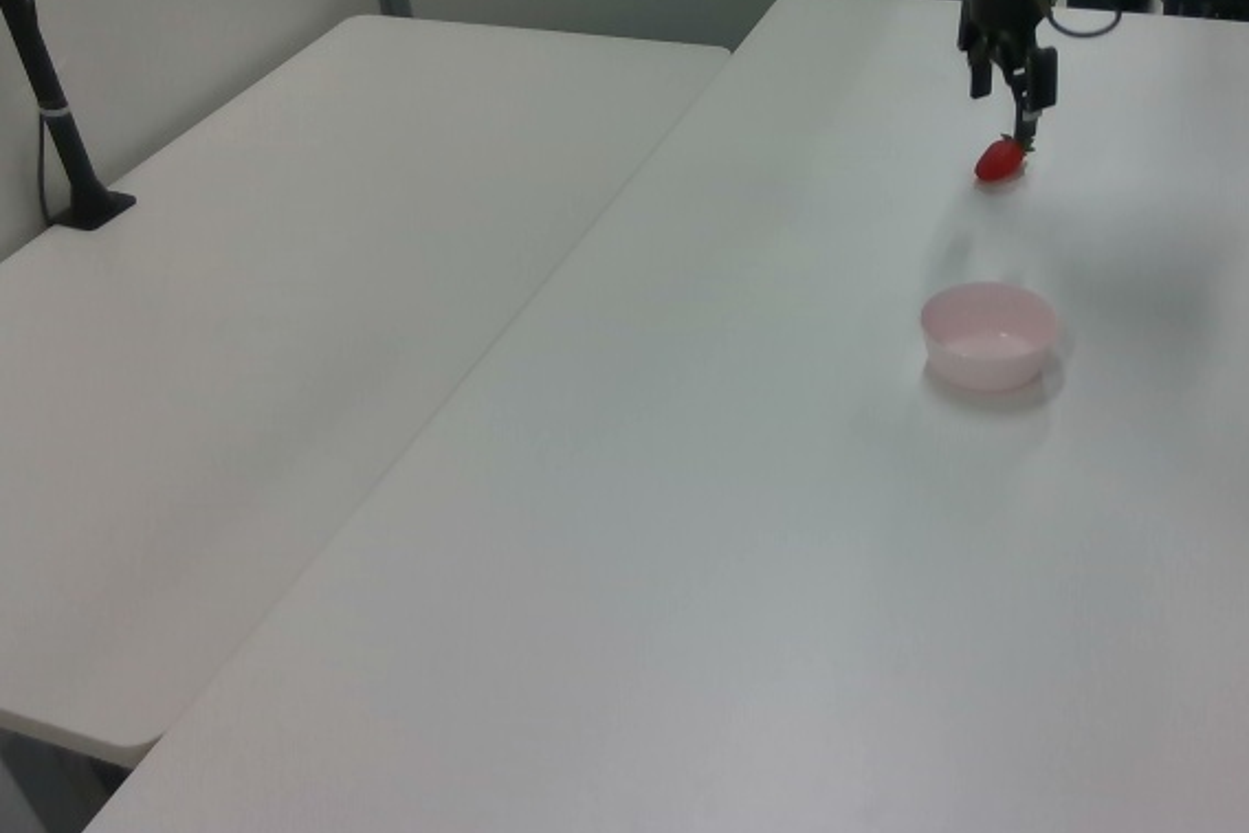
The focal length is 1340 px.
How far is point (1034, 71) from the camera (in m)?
1.262
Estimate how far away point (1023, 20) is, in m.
1.263
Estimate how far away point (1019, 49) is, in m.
1.279
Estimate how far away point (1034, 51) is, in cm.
126.4
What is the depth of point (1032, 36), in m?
1.276
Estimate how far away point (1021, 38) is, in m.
1.274
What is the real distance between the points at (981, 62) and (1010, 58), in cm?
8.2
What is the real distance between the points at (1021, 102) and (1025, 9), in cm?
9.0
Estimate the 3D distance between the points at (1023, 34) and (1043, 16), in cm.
2.5
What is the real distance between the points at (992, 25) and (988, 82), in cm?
12.9
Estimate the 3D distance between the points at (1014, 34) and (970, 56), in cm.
9.8
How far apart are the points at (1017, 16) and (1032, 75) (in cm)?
5.7
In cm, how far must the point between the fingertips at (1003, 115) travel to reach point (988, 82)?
4.7
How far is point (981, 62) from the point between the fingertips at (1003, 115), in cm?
6.0
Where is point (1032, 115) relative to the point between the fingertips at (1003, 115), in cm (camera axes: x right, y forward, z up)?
1.5, -5.7, -1.0
